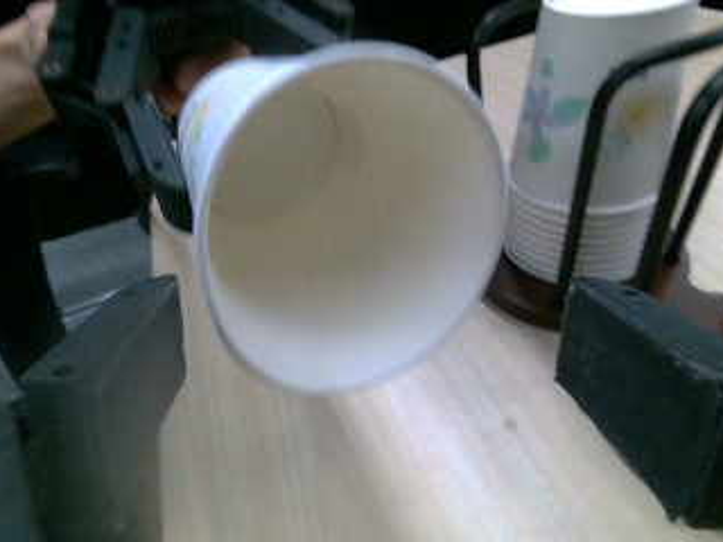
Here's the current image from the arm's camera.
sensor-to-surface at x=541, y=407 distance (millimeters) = 215
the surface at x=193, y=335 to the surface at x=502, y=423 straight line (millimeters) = 170
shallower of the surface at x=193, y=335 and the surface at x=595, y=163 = surface at x=595, y=163
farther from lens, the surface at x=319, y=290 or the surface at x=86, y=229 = surface at x=86, y=229
